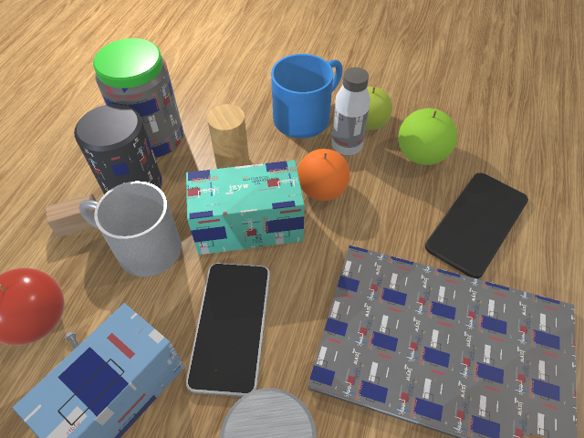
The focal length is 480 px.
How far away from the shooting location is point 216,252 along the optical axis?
1.839 ft

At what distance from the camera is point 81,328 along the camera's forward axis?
0.508m

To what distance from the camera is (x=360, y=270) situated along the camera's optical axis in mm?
534

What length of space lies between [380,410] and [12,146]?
1.928 ft

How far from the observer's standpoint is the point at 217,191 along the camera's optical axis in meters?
0.521

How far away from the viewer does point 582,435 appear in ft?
1.466

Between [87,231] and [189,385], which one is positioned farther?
[87,231]

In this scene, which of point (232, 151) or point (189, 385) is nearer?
point (189, 385)

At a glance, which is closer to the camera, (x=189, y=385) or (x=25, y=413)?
(x=25, y=413)

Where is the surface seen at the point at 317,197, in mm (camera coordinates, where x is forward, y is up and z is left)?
(579, 26, -31)

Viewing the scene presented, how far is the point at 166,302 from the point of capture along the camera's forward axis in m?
0.525

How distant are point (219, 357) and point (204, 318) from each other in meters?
0.045

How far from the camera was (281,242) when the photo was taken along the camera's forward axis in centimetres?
56.4

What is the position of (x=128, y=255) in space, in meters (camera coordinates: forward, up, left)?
(0.504, -0.038, 0.173)

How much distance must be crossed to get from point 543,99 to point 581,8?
0.922 ft

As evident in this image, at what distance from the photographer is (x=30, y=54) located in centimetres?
77.9

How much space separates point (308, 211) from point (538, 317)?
0.920 ft
